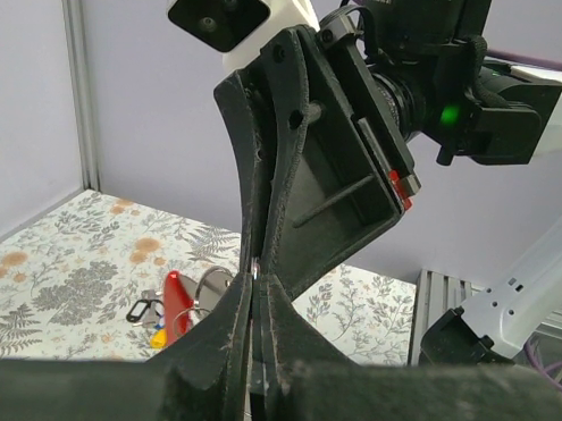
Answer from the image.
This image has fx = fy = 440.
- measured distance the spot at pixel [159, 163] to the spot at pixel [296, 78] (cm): 77.7
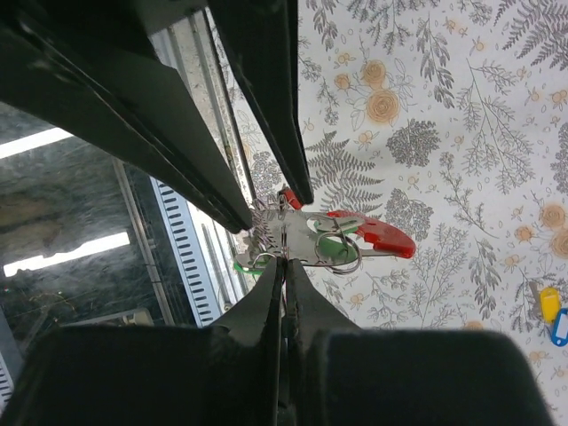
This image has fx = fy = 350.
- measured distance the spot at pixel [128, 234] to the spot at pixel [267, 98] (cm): 45.7
